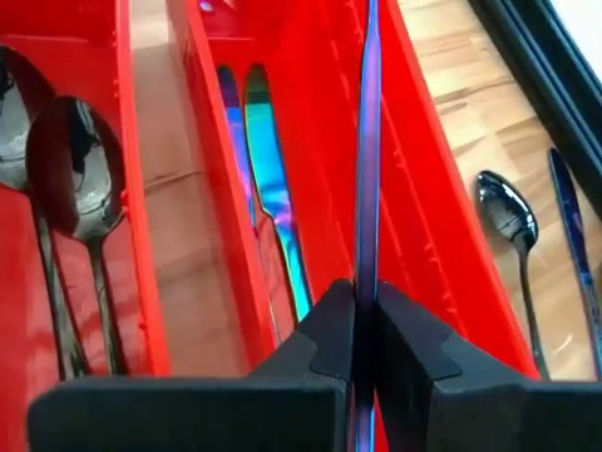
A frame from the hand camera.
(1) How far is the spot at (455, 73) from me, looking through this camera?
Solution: Approximately 339mm.
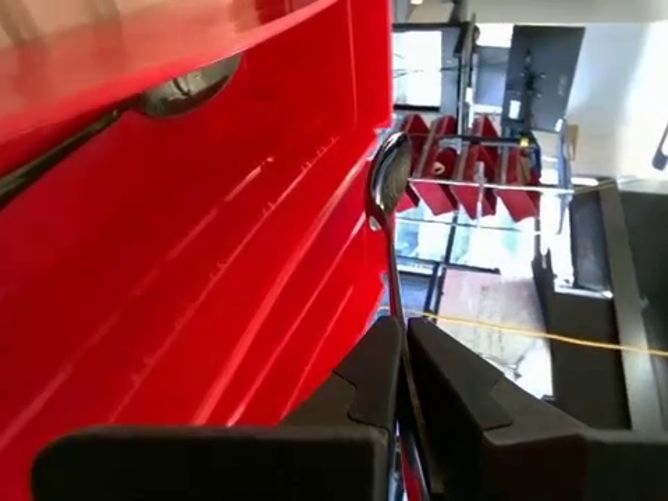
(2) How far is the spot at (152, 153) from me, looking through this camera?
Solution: Approximately 239mm.
